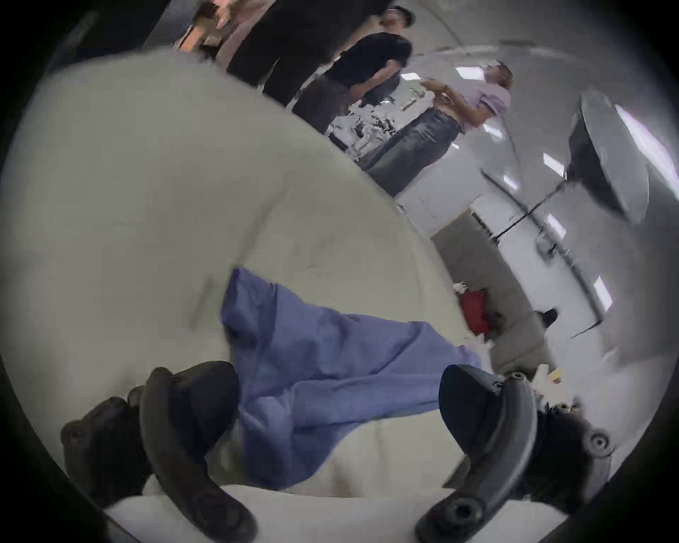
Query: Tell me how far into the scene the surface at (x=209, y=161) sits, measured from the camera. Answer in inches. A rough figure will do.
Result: Around 7 in.
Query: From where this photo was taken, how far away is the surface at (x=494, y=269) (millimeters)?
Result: The depth is 907 mm.
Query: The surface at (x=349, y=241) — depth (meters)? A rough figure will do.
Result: Its depth is about 0.32 m.
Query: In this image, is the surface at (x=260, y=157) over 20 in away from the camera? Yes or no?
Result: no
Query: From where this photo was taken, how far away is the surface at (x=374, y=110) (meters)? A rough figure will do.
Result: About 2.71 m.
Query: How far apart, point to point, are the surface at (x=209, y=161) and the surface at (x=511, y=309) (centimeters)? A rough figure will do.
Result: Estimated: 121 cm.
